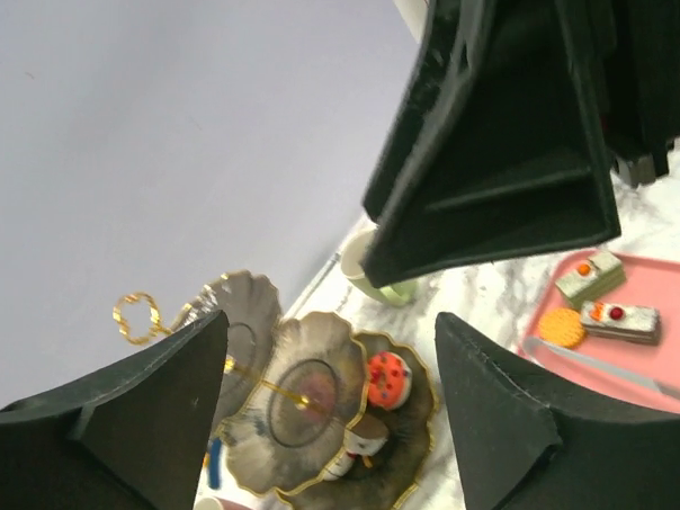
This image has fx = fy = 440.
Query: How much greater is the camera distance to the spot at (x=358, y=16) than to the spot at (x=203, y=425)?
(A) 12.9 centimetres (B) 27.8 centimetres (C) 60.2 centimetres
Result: C
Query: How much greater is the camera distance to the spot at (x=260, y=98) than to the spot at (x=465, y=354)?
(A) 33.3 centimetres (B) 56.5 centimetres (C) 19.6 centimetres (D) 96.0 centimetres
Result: B
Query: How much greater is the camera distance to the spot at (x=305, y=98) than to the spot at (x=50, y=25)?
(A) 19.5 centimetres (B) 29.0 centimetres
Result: A
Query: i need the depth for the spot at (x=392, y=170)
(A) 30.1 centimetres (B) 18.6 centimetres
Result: B
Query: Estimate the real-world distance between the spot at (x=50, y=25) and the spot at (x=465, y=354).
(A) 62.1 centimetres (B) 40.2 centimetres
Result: A
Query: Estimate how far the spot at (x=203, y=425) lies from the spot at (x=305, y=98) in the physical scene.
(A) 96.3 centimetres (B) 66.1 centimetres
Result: B
